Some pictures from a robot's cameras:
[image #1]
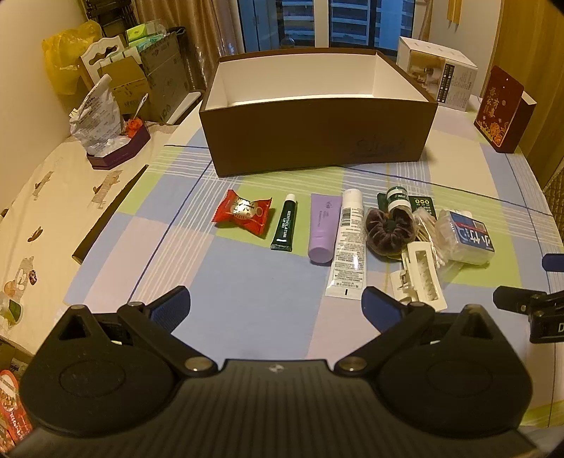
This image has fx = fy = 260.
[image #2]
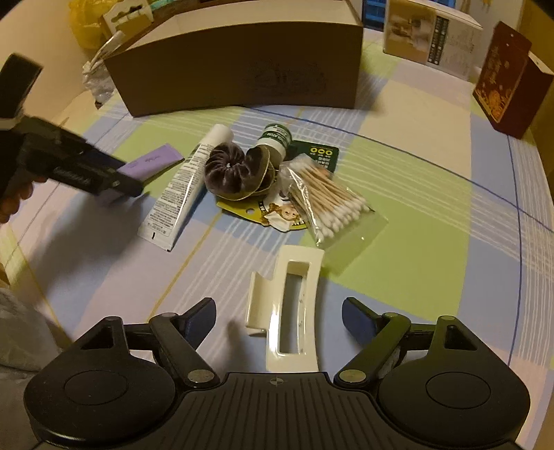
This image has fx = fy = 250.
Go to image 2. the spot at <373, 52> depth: 379 millimetres
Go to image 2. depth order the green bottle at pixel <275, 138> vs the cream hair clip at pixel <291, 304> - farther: the green bottle
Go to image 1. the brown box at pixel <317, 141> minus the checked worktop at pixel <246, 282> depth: 74 millimetres
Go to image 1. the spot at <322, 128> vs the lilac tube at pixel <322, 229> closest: the lilac tube at pixel <322, 229>
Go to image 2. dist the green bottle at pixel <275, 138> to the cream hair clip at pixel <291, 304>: 149 millimetres
